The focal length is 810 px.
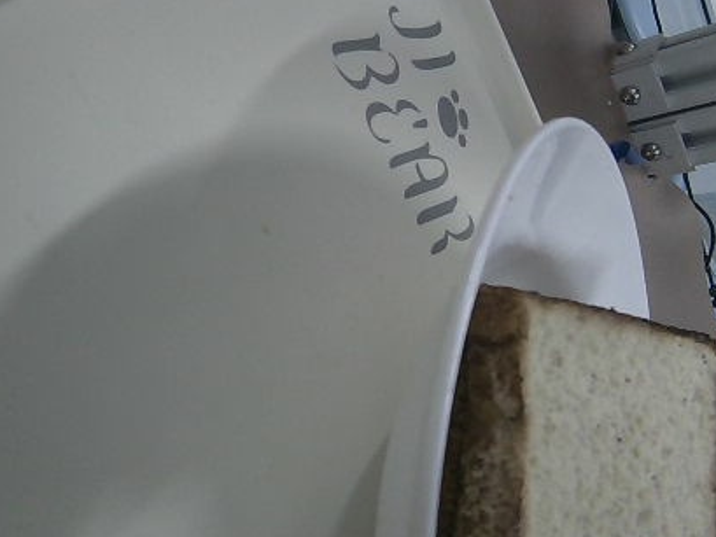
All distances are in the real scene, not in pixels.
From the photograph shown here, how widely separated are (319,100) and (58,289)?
0.334 ft

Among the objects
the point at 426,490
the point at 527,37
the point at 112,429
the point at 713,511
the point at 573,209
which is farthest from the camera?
the point at 527,37

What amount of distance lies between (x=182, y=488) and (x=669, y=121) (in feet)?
1.034

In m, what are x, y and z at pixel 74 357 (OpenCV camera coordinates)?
(-0.059, 0.019, 0.171)

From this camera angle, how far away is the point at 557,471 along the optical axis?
16.4 cm

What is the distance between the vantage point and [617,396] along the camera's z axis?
181 mm

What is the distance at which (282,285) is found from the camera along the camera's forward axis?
218 millimetres

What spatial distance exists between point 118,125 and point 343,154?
3.09 inches

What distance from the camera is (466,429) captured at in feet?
0.540

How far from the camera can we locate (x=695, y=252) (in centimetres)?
47.3

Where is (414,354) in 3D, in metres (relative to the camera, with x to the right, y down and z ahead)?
(0.018, 0.027, 0.258)

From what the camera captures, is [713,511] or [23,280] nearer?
[23,280]

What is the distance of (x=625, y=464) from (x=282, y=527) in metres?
0.085

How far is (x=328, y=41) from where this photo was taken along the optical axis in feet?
0.806

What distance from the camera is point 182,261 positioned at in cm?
19.5

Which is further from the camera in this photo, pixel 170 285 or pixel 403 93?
pixel 403 93

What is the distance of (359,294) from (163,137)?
0.078 metres

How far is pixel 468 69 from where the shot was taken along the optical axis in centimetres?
30.6

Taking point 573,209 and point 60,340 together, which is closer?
point 60,340

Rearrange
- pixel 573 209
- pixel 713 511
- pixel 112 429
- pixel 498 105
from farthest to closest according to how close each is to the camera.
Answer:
pixel 498 105
pixel 573 209
pixel 713 511
pixel 112 429

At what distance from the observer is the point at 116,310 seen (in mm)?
179

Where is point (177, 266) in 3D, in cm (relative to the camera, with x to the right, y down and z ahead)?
(-4.3, 0.0, 19.3)

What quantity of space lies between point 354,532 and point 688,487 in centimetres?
8.8
